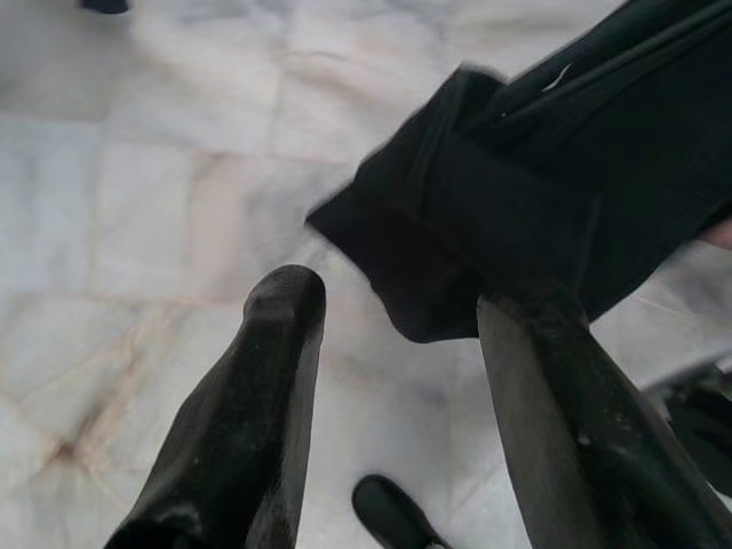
From the camera, how far is point <461, 435>?
65.5 centimetres
I want to know how far point <371, 515> is from the camera.
60.7 centimetres
What's the straight distance from point <278, 68> over to point <197, 86>?
14.5 centimetres
Give the 3D distance separating point <375, 41> and point <527, 44>.
28.0 centimetres
How far is it from point <371, 515> over to point <197, 148>?
62.9 centimetres
Tell me how far into the scene point <197, 148> sits, measured from the camera.
77.8 centimetres
Quick one: depth of point <375, 41>?
83.0 centimetres
